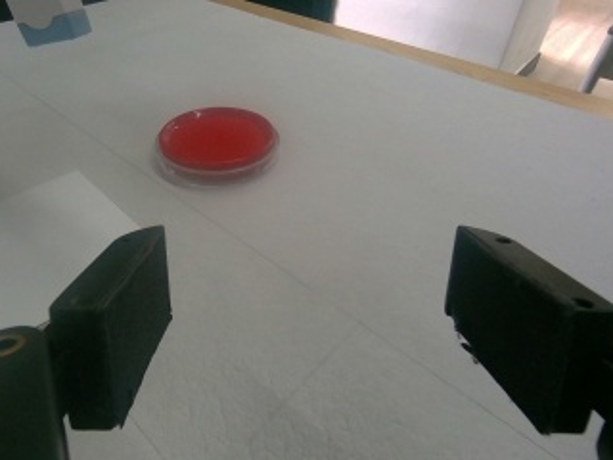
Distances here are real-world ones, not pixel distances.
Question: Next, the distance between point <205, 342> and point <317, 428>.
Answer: 5.6 cm.

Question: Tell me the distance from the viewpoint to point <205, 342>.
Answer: 17.0 cm.

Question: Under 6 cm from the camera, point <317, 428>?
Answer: No.

